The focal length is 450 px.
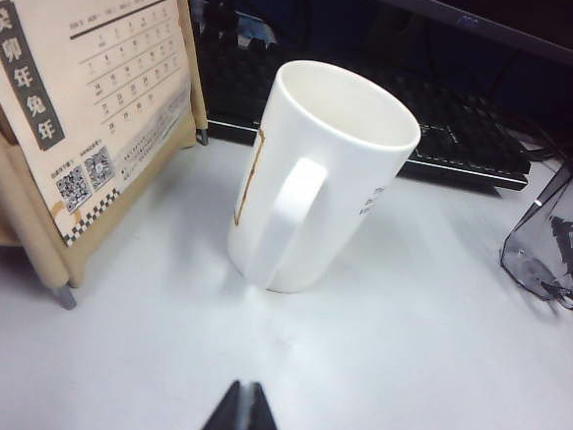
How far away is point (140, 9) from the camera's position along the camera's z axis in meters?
0.260

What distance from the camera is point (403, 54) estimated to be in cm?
54.6

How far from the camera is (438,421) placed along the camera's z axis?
255 mm

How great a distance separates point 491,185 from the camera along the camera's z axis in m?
0.478

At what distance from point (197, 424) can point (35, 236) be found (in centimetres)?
11.2

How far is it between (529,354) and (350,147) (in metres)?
0.235

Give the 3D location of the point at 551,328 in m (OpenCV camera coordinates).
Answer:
(0.211, 0.090, 0.357)

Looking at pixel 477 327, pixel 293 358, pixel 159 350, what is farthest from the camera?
pixel 477 327

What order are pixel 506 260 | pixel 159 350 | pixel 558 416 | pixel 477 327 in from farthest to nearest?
pixel 506 260 > pixel 477 327 > pixel 558 416 > pixel 159 350

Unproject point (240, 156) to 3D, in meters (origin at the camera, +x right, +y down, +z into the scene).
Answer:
(-0.039, -0.050, 0.381)

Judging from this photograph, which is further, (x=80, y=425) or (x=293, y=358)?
(x=293, y=358)

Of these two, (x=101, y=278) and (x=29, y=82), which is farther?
(x=101, y=278)

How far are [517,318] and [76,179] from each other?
0.327 meters

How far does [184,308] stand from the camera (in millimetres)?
252

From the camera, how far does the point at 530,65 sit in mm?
615

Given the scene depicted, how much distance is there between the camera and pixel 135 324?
0.771 feet

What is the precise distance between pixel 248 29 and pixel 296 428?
1.401 ft

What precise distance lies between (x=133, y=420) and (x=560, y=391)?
0.915ft

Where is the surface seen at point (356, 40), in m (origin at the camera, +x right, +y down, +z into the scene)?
(0.087, -0.215, 0.550)

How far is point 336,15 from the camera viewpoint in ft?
1.743

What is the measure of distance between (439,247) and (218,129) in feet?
0.704

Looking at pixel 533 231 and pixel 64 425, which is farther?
pixel 533 231

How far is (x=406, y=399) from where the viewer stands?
0.848 ft
